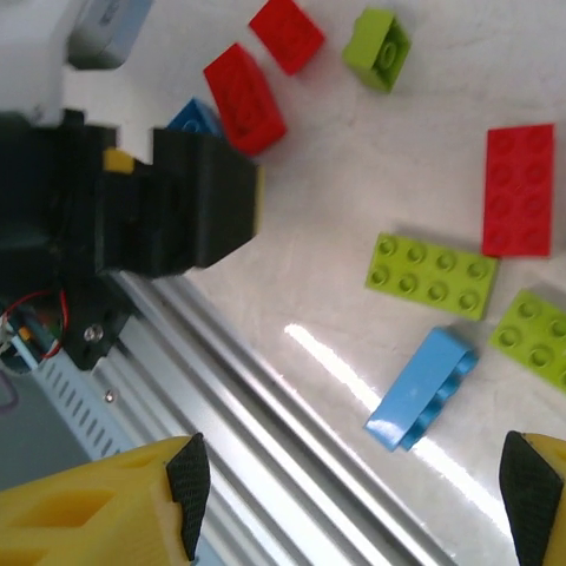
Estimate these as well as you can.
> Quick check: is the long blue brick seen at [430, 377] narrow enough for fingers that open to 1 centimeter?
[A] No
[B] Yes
[A] No
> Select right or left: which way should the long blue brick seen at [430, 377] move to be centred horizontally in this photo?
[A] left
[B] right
[A] left
